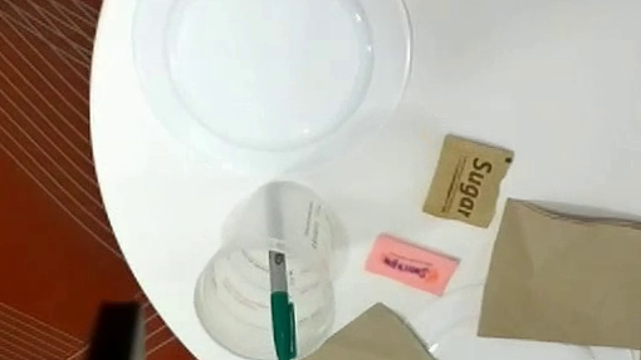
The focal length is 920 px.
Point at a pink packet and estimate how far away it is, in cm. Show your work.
Location: (406, 264)
Edge pixels: (371, 251), (449, 278)
Size in pixels = √((449 - 371)² + (278 - 251)²) = 83 px
Real size ≈ 6.2 cm
Distance from the camera = focal length × real size / size in pixels = 920 × 6.2 / 83 = 68.7 cm
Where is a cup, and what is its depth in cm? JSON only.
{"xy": [284, 222], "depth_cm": 67.3}
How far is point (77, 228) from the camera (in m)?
1.107
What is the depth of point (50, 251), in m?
1.132
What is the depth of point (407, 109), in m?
0.629
